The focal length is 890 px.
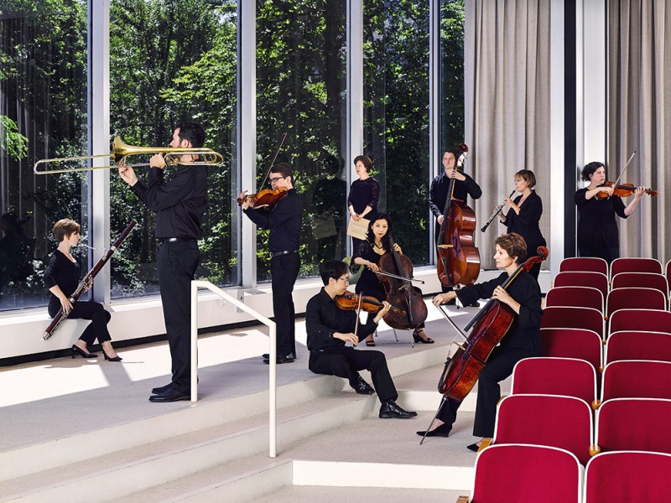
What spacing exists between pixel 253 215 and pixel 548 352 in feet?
6.56

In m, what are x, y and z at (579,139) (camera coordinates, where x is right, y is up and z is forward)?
(2.40, 1.10, 8.77)

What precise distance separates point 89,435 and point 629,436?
2321 millimetres

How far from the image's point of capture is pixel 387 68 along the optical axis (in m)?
9.29

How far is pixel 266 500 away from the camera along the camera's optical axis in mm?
4148

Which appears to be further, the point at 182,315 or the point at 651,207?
the point at 651,207

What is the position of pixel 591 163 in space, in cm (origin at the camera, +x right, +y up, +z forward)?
(200, 68, 694)

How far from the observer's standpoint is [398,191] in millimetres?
9602

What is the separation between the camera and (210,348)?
21.2ft

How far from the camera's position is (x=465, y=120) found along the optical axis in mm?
9750

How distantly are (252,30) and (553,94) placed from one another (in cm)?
325

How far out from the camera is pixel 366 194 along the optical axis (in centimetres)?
714

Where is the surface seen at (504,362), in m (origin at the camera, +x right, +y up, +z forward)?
(0.89, -0.58, 4.68)

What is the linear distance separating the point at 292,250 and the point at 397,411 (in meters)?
1.26

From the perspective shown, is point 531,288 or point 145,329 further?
point 145,329

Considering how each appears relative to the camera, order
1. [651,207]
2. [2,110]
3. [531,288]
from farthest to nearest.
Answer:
[651,207]
[2,110]
[531,288]

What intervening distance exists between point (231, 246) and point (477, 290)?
3.25m

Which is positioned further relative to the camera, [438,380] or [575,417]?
[438,380]

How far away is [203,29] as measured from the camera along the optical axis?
732cm

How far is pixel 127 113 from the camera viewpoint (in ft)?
22.0

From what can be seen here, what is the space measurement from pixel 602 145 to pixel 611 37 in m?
1.09

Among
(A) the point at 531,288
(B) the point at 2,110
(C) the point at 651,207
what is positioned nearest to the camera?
(A) the point at 531,288

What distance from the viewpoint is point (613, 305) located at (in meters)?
5.71
